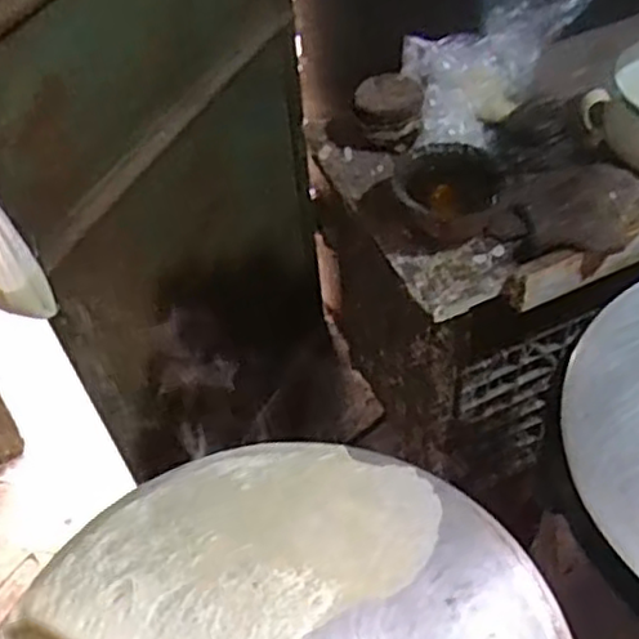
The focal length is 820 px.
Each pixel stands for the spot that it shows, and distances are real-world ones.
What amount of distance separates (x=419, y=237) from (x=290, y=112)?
0.755 m

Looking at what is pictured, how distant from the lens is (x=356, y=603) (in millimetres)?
556

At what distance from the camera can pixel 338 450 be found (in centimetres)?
65.1

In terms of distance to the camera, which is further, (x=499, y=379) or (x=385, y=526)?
(x=499, y=379)

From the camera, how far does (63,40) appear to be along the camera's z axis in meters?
0.985

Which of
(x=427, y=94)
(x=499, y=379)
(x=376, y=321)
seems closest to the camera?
(x=427, y=94)

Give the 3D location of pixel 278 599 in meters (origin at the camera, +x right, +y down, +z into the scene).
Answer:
(-0.028, 0.195, 0.561)

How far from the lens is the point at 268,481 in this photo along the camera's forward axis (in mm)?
630

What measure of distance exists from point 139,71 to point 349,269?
1.251ft

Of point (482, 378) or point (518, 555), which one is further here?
point (482, 378)

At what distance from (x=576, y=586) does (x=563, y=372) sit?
20.8 cm

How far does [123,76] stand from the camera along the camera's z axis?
1.097 m

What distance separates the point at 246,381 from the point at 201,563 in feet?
3.399

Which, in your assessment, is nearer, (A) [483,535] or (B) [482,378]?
(A) [483,535]

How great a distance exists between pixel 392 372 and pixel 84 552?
2.182ft

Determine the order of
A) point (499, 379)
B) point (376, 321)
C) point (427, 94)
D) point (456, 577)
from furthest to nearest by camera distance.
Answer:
point (376, 321) → point (499, 379) → point (427, 94) → point (456, 577)

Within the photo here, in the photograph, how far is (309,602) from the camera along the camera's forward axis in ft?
1.825

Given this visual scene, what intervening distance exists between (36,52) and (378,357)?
59.8cm

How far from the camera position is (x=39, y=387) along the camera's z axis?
183.2 cm

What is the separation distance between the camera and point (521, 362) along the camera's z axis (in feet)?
3.341

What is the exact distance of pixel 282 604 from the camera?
55.8cm

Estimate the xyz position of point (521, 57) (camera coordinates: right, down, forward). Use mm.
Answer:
(219, -284, 902)

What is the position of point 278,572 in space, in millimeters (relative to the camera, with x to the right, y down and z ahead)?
(-29, 180, 575)
